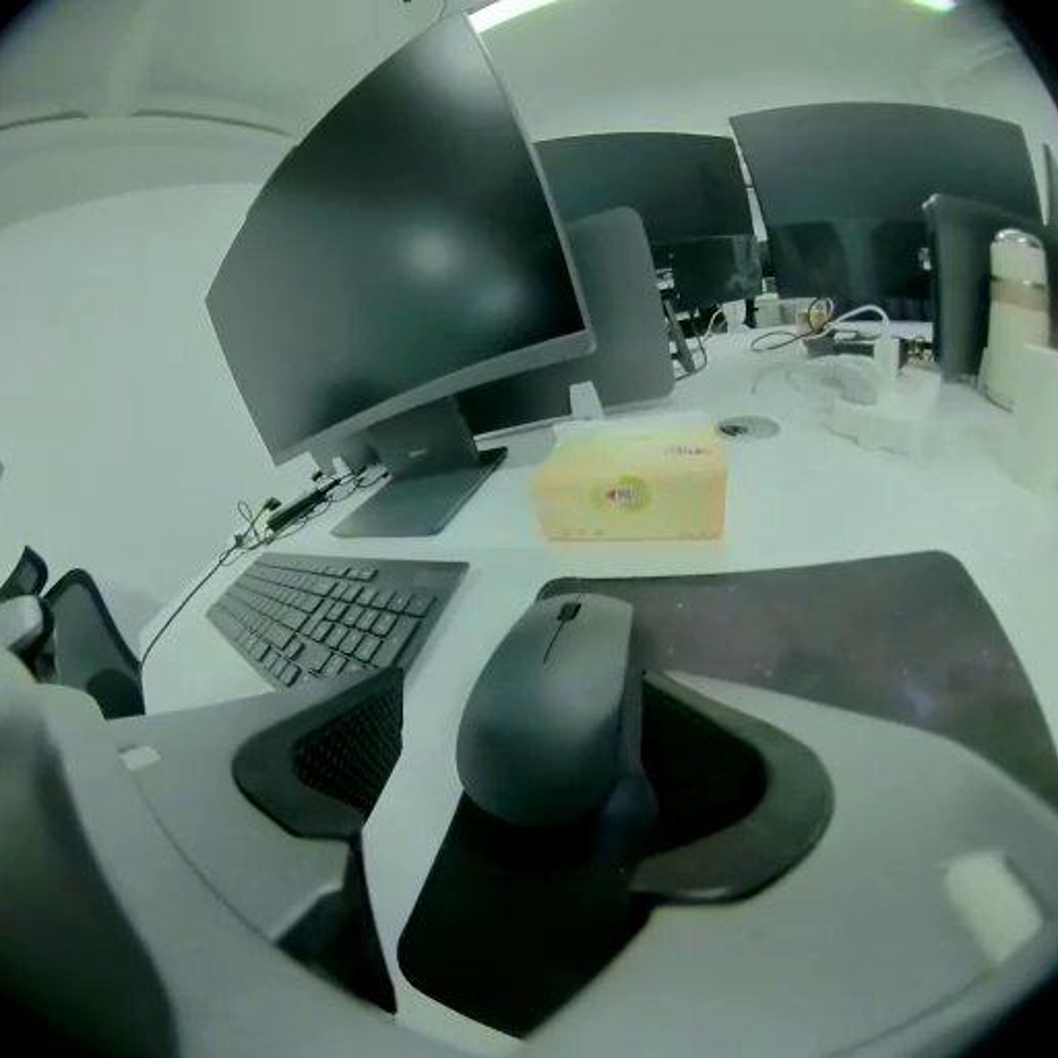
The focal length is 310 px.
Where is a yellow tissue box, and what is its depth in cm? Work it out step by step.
Position in the image: (618, 480)
Opposite edges: (533, 483), (726, 479)
Apparent span = √((726 - 533)² + (483 - 479)²) = 193 px
Real span ≈ 11.4 cm
Depth = focal length · real span / apparent span = 310 · 11.4 / 193 = 18.3 cm
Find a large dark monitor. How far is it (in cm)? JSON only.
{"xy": [397, 269], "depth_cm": 20.7}
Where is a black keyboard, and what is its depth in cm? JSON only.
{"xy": [306, 618], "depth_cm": 22.4}
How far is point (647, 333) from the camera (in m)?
0.329
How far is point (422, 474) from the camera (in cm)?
43.6
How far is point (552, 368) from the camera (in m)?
0.399
